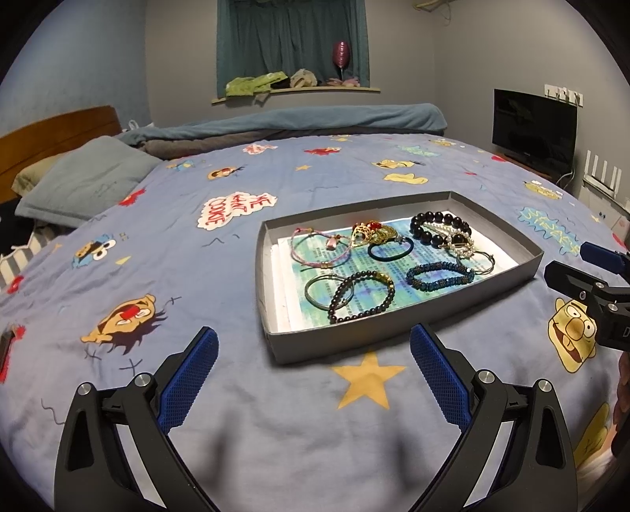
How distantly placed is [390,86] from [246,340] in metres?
2.63

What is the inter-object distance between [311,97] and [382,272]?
2.29 meters

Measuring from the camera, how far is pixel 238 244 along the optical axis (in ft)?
1.03

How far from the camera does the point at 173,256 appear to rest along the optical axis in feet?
1.01

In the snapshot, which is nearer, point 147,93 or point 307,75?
point 147,93

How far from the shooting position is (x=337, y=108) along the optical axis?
109.6 cm

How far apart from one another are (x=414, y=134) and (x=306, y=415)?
1.32 m

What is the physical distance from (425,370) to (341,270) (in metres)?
0.17

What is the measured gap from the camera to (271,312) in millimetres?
199

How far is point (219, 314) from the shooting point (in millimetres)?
214

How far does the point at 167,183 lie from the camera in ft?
2.06

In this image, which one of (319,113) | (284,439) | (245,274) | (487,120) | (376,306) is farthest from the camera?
(487,120)

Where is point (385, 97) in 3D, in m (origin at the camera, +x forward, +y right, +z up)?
(1.977, 0.716, 1.645)

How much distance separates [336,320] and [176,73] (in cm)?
260.0

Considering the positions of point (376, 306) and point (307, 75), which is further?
point (307, 75)

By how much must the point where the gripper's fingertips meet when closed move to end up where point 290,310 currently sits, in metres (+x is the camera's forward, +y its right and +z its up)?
(0.080, -0.021, -0.009)

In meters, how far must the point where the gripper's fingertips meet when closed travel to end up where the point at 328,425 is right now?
0.07

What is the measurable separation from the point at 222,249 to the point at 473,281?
30.6 centimetres

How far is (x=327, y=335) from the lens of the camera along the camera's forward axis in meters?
0.15

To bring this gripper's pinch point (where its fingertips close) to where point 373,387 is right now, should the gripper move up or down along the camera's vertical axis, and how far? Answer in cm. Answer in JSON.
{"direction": "down", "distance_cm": 5.4}

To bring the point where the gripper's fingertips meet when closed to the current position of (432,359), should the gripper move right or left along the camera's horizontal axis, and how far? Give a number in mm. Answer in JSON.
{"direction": "right", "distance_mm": 48}

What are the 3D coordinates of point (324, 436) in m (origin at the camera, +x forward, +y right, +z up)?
(0.126, 0.006, -0.113)

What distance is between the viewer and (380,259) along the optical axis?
0.26m

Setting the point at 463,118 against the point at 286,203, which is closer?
the point at 286,203

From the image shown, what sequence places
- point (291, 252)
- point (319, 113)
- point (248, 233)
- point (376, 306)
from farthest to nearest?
point (319, 113), point (248, 233), point (291, 252), point (376, 306)

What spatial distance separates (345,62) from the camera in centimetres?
206.4

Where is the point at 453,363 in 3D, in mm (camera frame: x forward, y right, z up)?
(72, 50, -38)
